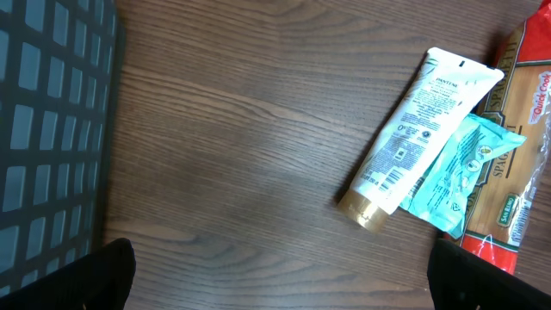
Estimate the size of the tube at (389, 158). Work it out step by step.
Real size ≈ 20.9 cm
Opposite edges: (345, 214), (469, 59)
Apparent size = sqrt((469 - 345)^2 + (214 - 59)^2) = 198 px
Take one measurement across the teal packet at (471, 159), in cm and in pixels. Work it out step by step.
Real size ≈ 11.7 cm
Opposite edges: (429, 222), (495, 124)
Apparent size = sqrt((495 - 429)^2 + (222 - 124)^2) = 118 px
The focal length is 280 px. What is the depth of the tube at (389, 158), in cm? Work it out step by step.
Depth = focal length * real size / apparent size = 280 * 20.9 / 198 = 29.6 cm
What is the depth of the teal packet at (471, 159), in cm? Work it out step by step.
Depth = focal length * real size / apparent size = 280 * 11.7 / 118 = 27.8 cm
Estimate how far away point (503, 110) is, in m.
0.28
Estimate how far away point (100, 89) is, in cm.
25.7
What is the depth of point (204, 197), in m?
0.31
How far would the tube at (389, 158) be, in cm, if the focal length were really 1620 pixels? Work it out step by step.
Depth = focal length * real size / apparent size = 1620 * 20.9 / 198 = 171.0 cm
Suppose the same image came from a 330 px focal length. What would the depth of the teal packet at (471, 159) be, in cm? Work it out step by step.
Depth = focal length * real size / apparent size = 330 * 11.7 / 118 = 32.7 cm
